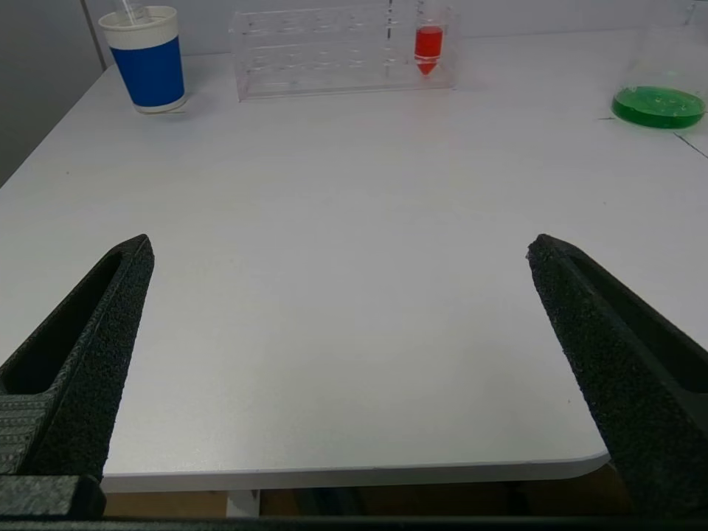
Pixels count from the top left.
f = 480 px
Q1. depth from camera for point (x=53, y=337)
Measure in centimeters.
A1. 8.1 centimeters.

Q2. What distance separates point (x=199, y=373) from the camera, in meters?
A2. 0.249 meters from the camera.

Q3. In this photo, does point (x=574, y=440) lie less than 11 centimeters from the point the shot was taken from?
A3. no

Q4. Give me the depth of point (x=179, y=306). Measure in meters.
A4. It's 0.286 meters away.

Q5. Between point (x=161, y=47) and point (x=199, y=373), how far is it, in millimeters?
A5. I'd say 373 millimeters.

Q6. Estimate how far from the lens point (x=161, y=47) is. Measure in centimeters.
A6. Estimated at 46.5 centimeters.

